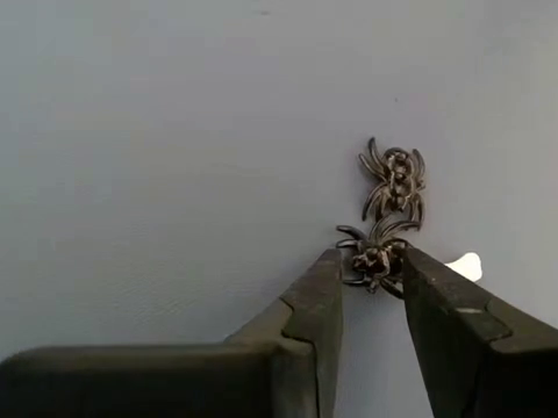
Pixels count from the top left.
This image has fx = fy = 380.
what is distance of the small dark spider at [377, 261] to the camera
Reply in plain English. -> I'd say 11.3cm.
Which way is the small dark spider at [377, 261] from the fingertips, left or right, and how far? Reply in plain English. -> Maybe 0.2cm right.
